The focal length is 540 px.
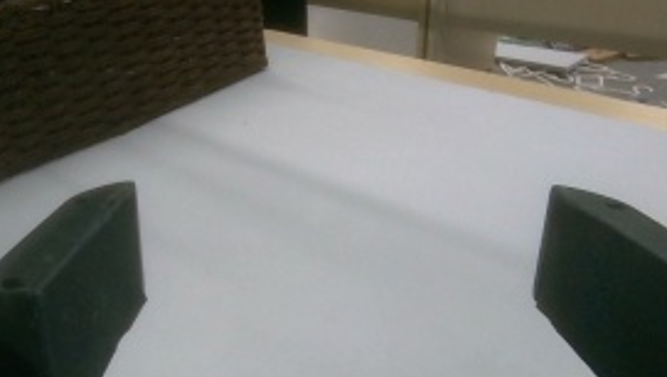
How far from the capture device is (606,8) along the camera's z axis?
1.544 meters

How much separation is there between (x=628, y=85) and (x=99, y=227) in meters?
2.393

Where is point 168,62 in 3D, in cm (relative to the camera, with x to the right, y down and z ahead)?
(-14.4, -11.0, 45.4)

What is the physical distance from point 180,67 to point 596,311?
435mm

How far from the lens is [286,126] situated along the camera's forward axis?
44.2 cm

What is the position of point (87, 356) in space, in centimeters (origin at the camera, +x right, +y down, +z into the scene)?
(-3.5, 2.4, 7.3)

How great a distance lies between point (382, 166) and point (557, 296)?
11.11 inches

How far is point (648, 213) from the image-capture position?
0.334 metres

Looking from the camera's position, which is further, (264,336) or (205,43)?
(205,43)

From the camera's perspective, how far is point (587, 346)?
0.317ft

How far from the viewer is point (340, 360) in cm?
24.3

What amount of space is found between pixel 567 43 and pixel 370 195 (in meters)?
1.531

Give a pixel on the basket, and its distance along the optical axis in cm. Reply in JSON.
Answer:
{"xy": [15, 89], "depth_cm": 36.0}

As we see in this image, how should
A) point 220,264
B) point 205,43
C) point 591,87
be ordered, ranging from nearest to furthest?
point 220,264, point 205,43, point 591,87

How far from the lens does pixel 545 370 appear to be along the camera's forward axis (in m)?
0.239

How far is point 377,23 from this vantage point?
6.418 feet

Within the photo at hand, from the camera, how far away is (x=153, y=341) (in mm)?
252

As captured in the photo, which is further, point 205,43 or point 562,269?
point 205,43
